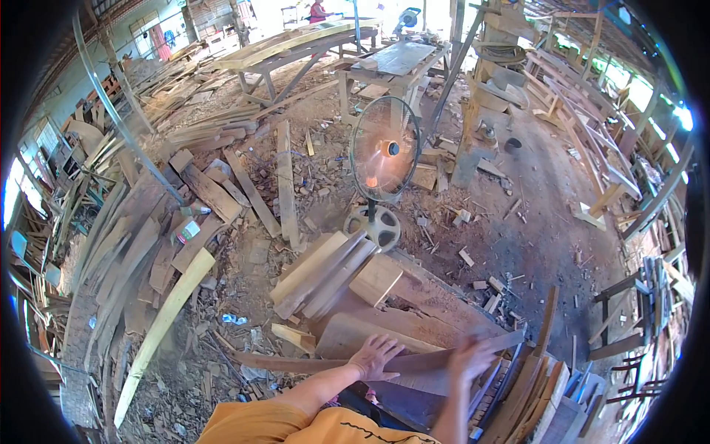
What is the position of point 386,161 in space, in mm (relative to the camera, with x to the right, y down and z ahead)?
(254, -502, 1802)

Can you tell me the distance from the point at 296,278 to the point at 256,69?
2.325 m

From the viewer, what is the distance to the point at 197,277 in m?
1.397

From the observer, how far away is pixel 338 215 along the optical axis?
168.0 centimetres

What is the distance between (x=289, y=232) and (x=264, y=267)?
12.23 inches

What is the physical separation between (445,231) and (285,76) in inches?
132.73

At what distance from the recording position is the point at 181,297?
133.5 centimetres

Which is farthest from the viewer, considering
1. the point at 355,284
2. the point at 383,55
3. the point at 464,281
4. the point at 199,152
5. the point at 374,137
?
the point at 199,152

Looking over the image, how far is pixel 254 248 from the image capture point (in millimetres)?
1585

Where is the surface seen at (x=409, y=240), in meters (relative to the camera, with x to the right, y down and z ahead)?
(0.364, 0.116, 1.511)

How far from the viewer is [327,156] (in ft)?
6.418

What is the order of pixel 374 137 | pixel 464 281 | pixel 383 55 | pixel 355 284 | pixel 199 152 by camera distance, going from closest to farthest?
pixel 355 284
pixel 374 137
pixel 464 281
pixel 383 55
pixel 199 152

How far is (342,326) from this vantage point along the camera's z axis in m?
0.596

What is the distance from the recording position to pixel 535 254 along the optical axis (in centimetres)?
134.9

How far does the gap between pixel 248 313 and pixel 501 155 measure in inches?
105.16

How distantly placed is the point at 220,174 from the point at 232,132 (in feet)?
1.977

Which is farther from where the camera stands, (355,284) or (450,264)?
(450,264)

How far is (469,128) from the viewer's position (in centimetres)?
119.7

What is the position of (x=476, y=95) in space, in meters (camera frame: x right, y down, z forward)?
(0.667, -0.698, 0.977)

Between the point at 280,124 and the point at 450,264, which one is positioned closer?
the point at 450,264

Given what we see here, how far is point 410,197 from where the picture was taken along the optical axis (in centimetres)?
168.7

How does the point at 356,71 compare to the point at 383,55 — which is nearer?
the point at 356,71

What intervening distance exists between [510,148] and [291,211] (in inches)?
91.54
